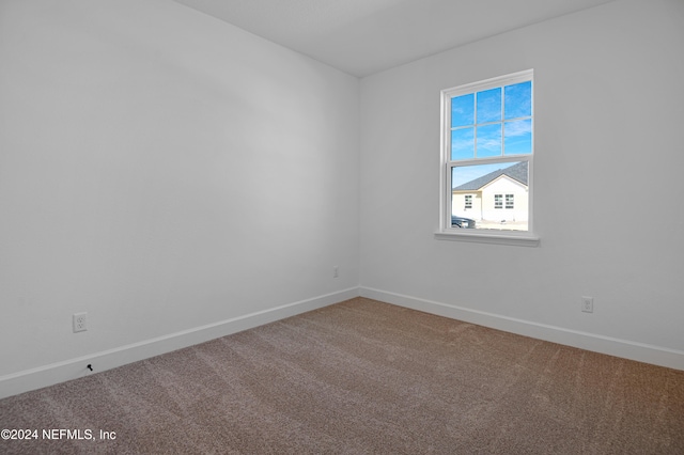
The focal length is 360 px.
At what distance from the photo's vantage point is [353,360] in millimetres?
2729

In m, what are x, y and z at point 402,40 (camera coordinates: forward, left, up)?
(3.47, -0.58, 1.81)

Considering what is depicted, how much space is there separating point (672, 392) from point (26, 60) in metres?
4.50

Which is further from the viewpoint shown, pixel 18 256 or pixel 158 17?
pixel 158 17

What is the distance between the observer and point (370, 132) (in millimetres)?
4484

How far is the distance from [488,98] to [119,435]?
3896 millimetres

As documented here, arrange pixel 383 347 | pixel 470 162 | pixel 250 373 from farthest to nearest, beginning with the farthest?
1. pixel 470 162
2. pixel 383 347
3. pixel 250 373

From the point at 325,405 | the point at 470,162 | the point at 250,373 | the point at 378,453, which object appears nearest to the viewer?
the point at 378,453

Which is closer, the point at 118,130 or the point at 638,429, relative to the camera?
the point at 638,429

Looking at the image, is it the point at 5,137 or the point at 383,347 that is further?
the point at 383,347

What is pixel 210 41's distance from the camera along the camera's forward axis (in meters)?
3.05

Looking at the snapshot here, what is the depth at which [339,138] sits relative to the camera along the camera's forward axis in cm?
435

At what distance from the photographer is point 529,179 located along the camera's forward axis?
3287 mm

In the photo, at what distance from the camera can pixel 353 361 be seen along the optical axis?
107 inches

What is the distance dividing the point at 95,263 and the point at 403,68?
11.6ft

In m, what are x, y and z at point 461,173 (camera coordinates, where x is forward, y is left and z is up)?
(3.79, -1.25, 0.57)

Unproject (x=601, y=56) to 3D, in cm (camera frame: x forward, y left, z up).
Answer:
(286, -206, 136)

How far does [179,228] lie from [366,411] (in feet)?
6.57

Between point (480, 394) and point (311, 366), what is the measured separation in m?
1.15

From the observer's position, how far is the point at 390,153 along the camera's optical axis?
4.28 m

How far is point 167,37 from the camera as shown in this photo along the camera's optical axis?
280cm

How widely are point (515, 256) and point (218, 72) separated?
124 inches

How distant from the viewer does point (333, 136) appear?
4277mm
